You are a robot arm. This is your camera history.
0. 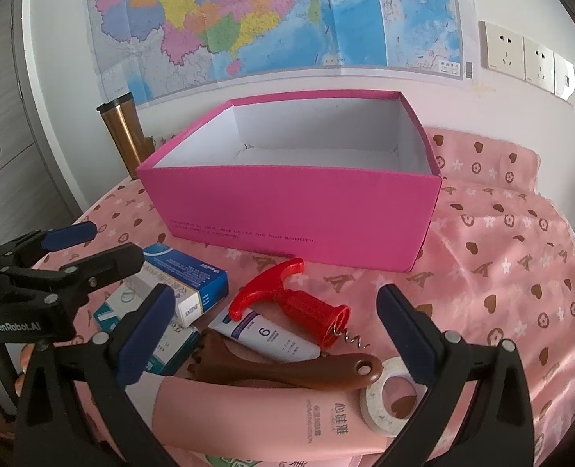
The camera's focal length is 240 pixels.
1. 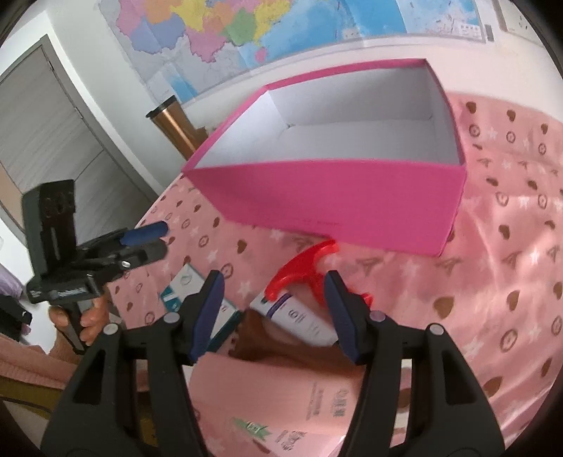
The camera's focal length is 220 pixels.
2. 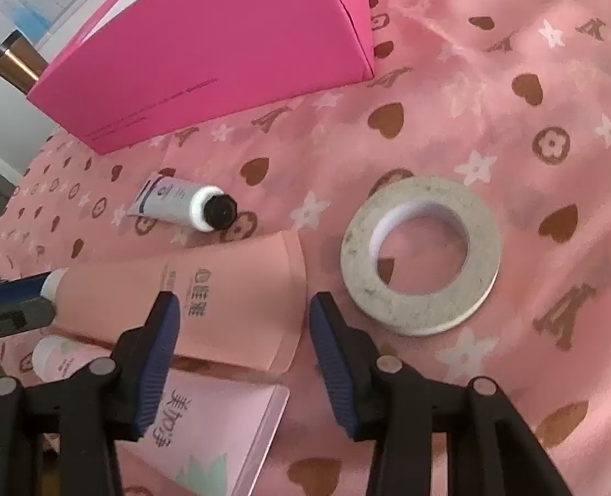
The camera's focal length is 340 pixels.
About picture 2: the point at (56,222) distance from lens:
0.276 m
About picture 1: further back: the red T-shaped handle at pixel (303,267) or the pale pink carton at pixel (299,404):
the red T-shaped handle
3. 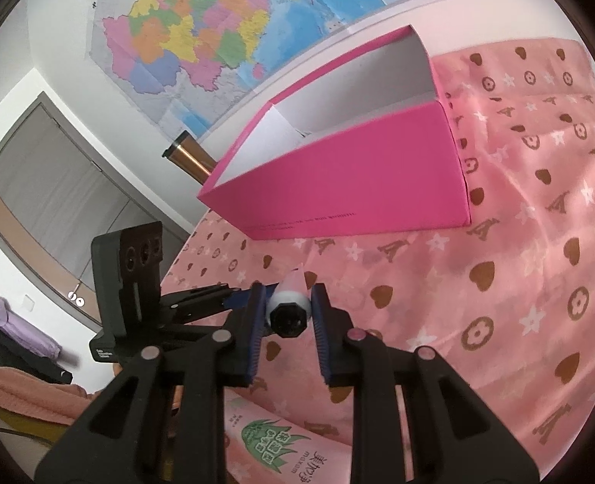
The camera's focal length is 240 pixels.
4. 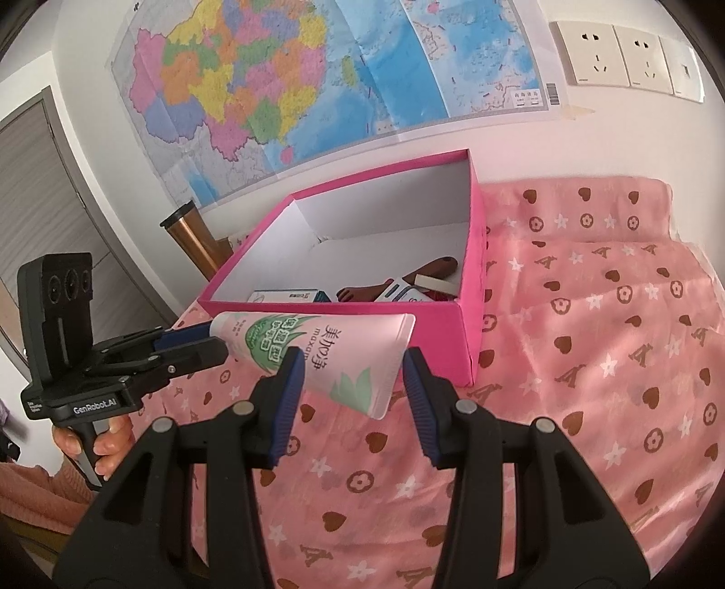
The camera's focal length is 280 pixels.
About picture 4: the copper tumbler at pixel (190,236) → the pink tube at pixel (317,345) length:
0.492 m
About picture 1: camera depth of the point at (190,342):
0.063 m
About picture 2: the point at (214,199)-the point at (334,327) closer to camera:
the point at (334,327)
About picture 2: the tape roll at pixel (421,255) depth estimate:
0.124 m
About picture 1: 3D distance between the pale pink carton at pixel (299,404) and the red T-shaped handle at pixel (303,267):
0.121 m
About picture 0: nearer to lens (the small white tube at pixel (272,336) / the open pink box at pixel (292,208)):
the small white tube
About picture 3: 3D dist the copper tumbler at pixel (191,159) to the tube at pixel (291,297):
0.502 m
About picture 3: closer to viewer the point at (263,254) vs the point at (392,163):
the point at (392,163)
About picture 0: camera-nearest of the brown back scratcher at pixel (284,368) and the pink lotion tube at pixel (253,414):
the pink lotion tube
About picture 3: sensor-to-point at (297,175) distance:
0.177 m
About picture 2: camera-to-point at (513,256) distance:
0.105 m
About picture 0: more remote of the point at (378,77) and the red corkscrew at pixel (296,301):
the point at (378,77)
